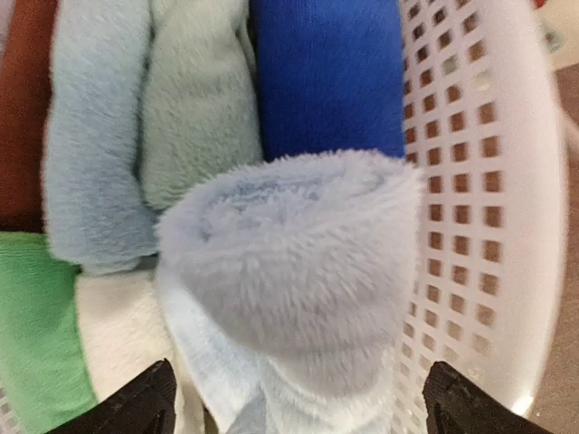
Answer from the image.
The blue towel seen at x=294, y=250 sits 5.3 centimeters from the gripper's fingertips.
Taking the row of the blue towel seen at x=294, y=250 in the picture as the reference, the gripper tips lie below it.
